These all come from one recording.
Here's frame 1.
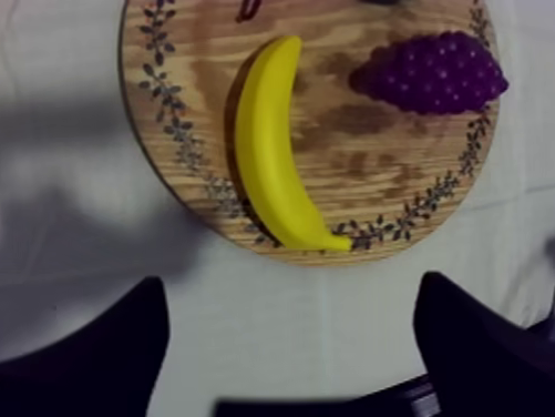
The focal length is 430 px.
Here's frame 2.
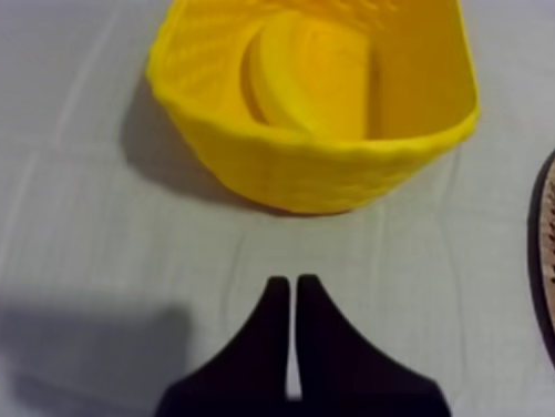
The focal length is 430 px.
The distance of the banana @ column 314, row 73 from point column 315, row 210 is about 13.0 cm.
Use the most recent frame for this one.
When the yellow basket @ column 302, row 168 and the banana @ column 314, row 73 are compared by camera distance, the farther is the banana.
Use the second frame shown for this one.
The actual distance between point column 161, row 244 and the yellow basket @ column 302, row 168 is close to 13.3 cm.
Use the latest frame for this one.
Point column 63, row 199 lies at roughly 31.4 cm from the camera.
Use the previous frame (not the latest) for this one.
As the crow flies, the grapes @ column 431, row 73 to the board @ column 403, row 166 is 8.3 cm.
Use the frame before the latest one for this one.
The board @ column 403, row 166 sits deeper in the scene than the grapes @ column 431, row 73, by 4.6 cm.
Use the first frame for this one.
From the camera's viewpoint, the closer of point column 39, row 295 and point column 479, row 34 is point column 39, row 295.
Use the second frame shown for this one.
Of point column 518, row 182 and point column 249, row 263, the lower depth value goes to point column 249, row 263.
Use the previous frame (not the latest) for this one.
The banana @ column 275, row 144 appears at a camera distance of 27.8 cm.
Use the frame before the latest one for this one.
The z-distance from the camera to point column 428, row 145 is 35.5 cm.
